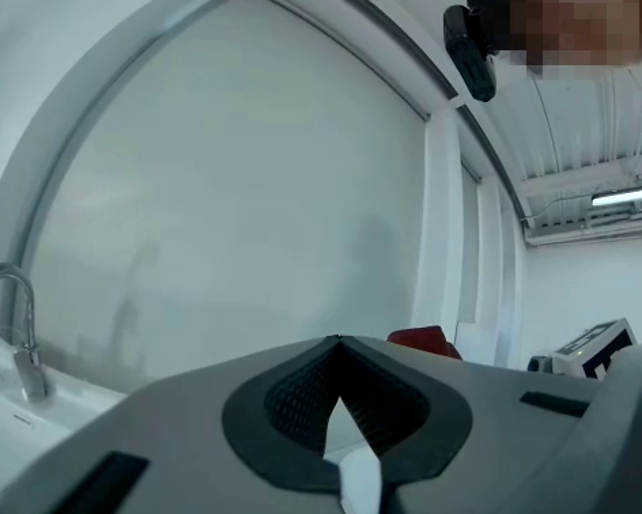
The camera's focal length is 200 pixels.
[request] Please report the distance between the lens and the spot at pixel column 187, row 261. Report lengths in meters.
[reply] Roughly 0.529m.
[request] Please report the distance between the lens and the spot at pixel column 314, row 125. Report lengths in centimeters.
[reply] I'd estimate 77.6cm.
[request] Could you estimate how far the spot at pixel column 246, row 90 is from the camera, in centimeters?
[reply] I'd estimate 62.2cm.
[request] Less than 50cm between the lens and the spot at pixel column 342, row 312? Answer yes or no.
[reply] no
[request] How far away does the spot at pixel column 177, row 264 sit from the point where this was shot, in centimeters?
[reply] Somewhere near 51.5cm.
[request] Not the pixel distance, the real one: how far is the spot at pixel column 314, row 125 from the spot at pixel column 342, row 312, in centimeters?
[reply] Looks like 78.8cm.
